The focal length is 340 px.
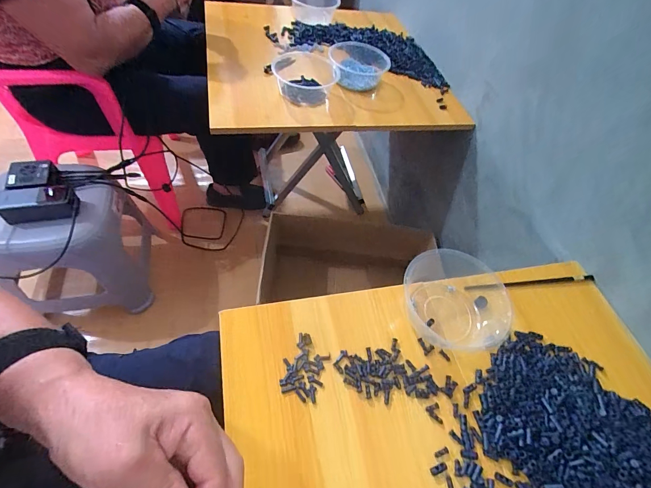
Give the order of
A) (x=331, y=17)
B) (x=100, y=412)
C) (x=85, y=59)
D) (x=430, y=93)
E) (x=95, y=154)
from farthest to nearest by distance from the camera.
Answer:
1. (x=95, y=154)
2. (x=331, y=17)
3. (x=430, y=93)
4. (x=85, y=59)
5. (x=100, y=412)

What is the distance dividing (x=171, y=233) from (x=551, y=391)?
3.464 feet

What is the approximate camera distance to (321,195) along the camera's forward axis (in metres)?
1.274

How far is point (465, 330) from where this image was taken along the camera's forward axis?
1.540 feet

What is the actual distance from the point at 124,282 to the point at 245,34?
88.6 cm

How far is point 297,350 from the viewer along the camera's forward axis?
1.401 ft

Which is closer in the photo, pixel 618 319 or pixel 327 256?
pixel 618 319

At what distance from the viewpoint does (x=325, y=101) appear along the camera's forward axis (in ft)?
2.538

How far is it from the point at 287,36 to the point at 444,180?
0.660 metres

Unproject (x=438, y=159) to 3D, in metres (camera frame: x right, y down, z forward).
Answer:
(0.384, -0.286, 1.142)

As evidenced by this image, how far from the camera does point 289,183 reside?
3.683 feet

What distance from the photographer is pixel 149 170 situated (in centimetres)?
95.9

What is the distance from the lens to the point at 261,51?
3.990 ft

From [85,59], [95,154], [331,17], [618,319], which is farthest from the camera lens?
[95,154]

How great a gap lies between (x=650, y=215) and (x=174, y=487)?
0.652 metres

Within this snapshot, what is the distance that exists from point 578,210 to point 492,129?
10.82 inches

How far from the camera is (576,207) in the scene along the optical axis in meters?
0.598

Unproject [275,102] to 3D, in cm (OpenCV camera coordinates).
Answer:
(-12.2, -34.2, 81.5)

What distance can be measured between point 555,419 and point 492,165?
0.558 metres

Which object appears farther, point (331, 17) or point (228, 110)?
point (331, 17)

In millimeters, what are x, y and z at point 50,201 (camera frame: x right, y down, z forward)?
(-584, -91, 717)

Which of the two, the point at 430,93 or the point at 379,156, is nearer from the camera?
the point at 430,93

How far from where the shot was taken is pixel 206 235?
115.0 cm
